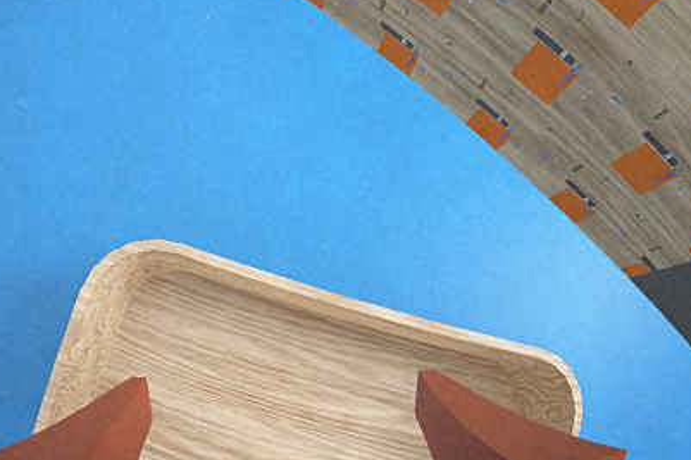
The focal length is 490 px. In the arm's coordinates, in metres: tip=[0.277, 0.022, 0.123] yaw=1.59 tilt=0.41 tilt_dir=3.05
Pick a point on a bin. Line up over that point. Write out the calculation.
Bin: at (278, 379)
Spot straight below the gripper: (269, 369)
Offset right in the image ≈ 0.004 m
Offset up in the image ≈ -0.004 m
Image right, in the arm's axes = (cos(yaw), sin(yaw)) = (cos(1.59), sin(1.59)) = (-0.019, 1.000)
Image up, in the arm's axes = (-sin(yaw), cos(yaw)) = (-1.000, -0.019)
Move = offset right · image right + offset up · image up = 0.004 · (-0.019, 1.000) + (-0.004) · (-1.000, -0.019) = (0.004, 0.004) m
New position = tip + move = (0.277, 0.022) + (0.004, 0.004) = (0.281, 0.026) m
Length of the move = √(0.004² + 0.004²) = 0.006 m
Lined up to begin with (within 0.02 m)? 0.006 < 0.02, so yes
